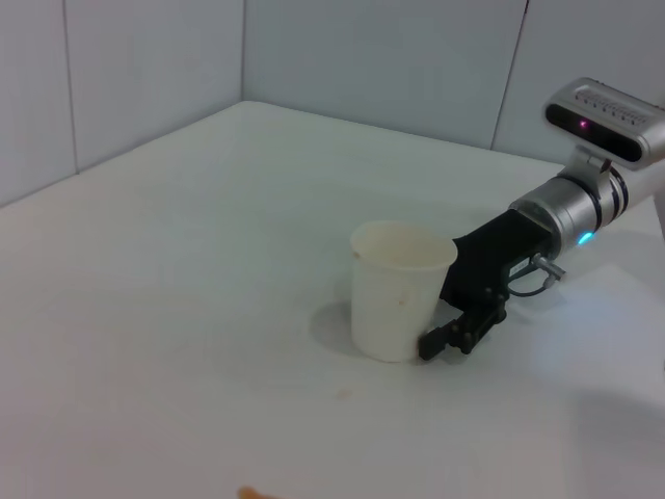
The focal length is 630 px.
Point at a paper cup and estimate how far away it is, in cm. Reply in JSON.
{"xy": [398, 291], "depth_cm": 39.9}
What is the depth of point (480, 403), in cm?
41.4
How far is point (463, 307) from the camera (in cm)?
46.7
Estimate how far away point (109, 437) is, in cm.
35.2
